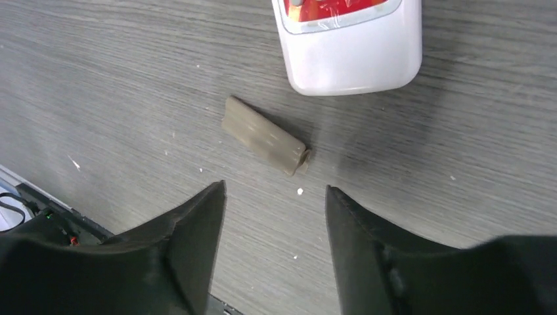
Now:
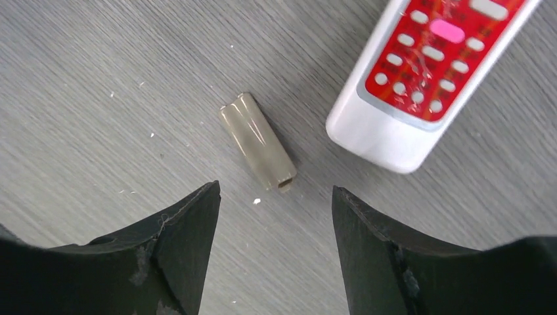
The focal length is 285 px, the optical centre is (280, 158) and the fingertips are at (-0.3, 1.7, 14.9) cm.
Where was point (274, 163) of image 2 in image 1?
[280, 146]
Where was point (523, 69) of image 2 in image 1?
out of view
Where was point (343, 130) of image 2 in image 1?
[305, 76]
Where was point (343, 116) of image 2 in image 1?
[295, 63]
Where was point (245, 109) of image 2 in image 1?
[234, 111]
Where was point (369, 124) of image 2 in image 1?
[323, 53]
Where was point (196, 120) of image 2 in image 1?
[216, 142]
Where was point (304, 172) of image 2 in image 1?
[319, 142]
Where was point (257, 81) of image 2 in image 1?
[230, 81]
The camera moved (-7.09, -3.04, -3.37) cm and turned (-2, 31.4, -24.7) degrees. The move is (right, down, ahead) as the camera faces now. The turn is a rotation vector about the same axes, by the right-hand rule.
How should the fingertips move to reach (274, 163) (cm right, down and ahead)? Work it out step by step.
Same point in image 1: (280, 146)
Lens distortion: small
With the camera's turn undone = (280, 146) rotated by (2, -31.4, 24.7) degrees = (121, 97)
Parallax in x = 121 - 274 = -153 px
Pixels from centre = 121 - 280 = -159 px
Depth = (focal length * move right - pixels from centre * move ahead) / parallax = (285 * (-7.09) - (-159) * (-3.37)) / (-153) = (-2020.65 - 535.83) / (-153) = -2556.48 / (-153) = 16.7 cm
Right of the camera = (x - centre x) * depth / focal length = (274 - 280) * 16.7 / 285 = -0.4 cm
Down from the camera = (y - centre y) * depth / focal length = (163 - 158) * 16.7 / 285 = 0.3 cm
From the fingertips = (right, down, depth) - fingertips = (-0.4, 0.3, 16.7) - (-0.3, 1.7, 14.9) = (-0.1, -1.4, 1.8) cm
Between the fingers? no
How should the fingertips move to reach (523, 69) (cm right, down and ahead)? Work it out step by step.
Same point in image 1: out of view, so can't triangulate
Depth by eye ~ 13.6 cm
Right of the camera ~ 11.8 cm
Down from the camera ~ -4.3 cm
From the fingertips = (right, down, depth) - fingertips = (11.8, -4.3, 13.6) - (-0.3, 1.7, 14.9) = (12.1, -6.0, -1.3) cm
Between the fingers? no
